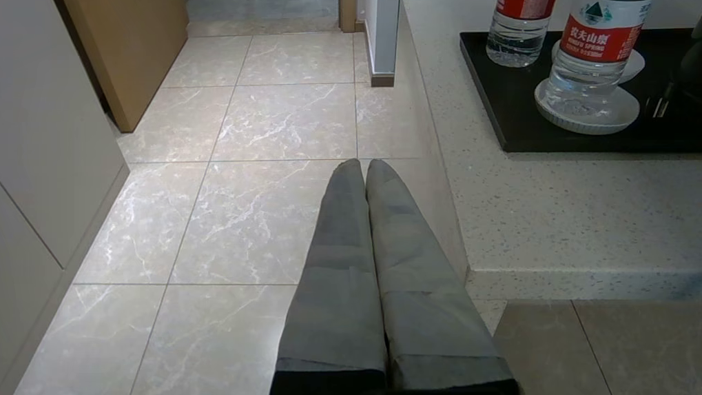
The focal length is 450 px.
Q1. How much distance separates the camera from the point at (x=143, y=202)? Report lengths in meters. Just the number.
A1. 1.66

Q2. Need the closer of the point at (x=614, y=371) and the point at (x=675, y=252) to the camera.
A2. point at (x=675, y=252)

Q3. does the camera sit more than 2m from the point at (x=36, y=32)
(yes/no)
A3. No.

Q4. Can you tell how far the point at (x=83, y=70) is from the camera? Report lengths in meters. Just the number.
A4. 1.45

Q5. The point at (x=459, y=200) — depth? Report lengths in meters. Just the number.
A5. 0.41

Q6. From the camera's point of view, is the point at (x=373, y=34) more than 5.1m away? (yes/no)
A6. No.

